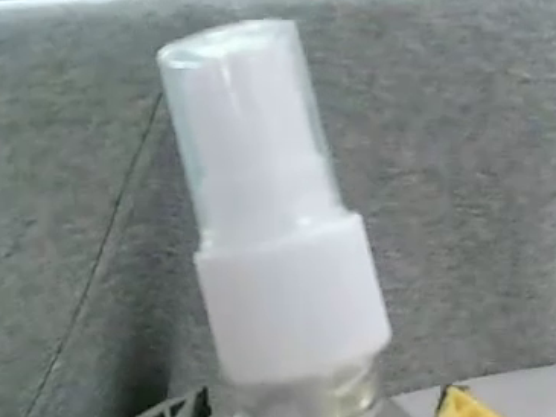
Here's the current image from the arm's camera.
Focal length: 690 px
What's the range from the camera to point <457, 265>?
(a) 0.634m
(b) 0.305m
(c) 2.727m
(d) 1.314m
b
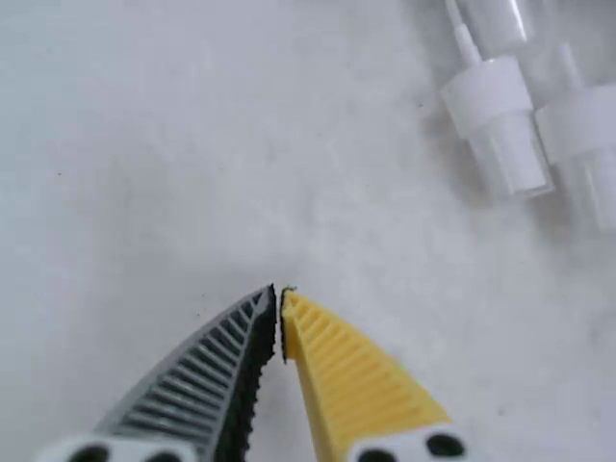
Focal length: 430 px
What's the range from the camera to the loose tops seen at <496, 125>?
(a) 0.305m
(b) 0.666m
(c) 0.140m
c
